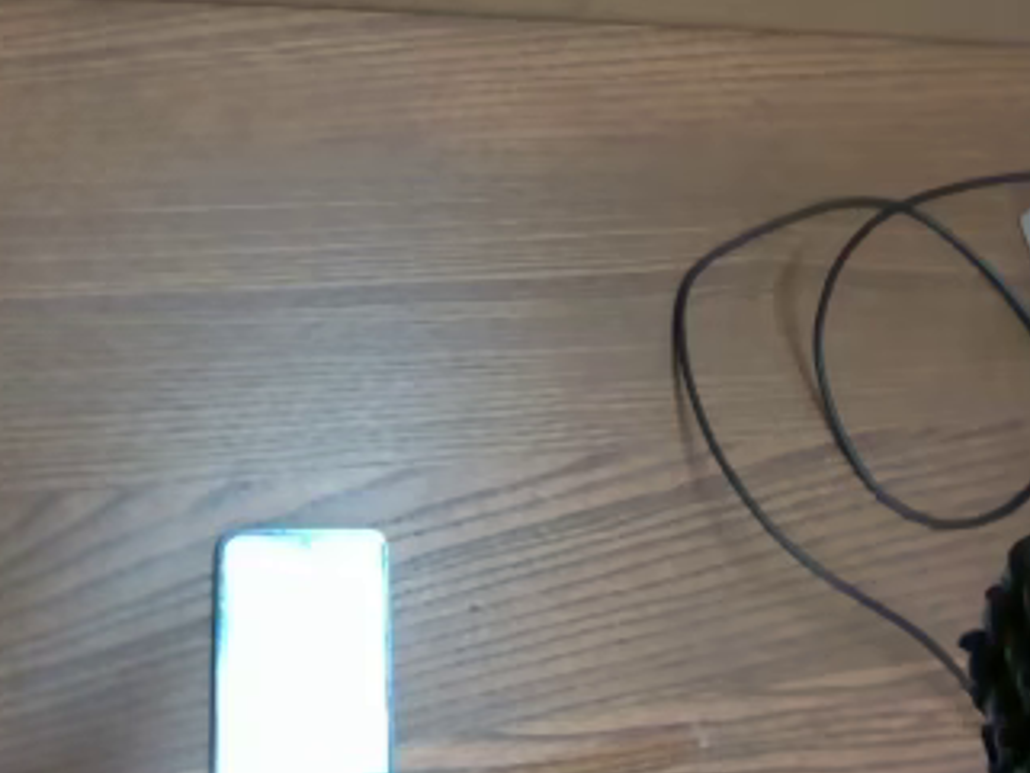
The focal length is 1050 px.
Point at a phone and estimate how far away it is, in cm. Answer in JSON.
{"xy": [303, 604], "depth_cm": 45.8}
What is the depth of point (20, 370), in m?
0.47
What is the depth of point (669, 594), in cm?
51.4
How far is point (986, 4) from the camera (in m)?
0.67
